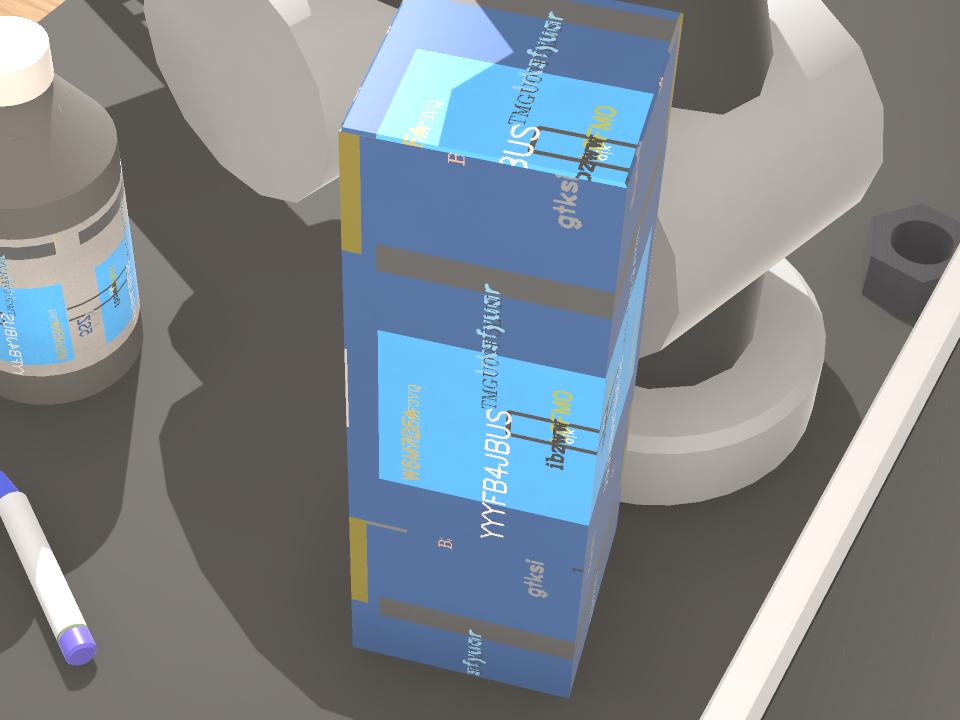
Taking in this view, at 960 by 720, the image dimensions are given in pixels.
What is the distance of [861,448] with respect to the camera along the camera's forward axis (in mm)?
419

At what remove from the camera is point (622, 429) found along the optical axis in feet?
1.974

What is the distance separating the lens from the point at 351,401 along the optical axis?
543 millimetres

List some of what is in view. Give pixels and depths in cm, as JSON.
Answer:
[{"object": "box", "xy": [496, 321], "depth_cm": 50.6}]

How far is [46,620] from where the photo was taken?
634 mm

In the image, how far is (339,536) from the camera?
66.1 cm

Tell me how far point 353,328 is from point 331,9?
13.5cm

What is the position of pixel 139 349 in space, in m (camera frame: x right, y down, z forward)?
(-0.125, -0.004, 0.716)

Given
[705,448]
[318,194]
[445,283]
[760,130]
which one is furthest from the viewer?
[318,194]

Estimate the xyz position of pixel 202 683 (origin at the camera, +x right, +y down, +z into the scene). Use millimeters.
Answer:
(-88, 102, 619)

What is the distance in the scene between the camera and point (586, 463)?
1.758ft

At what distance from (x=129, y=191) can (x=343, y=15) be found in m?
0.194

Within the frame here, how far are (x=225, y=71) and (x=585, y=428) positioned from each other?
0.199 m

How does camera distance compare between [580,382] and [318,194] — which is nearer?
[580,382]

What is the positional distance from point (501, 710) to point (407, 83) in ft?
0.731

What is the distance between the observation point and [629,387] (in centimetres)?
59.4

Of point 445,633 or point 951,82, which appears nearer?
point 445,633

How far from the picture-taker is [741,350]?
674 mm
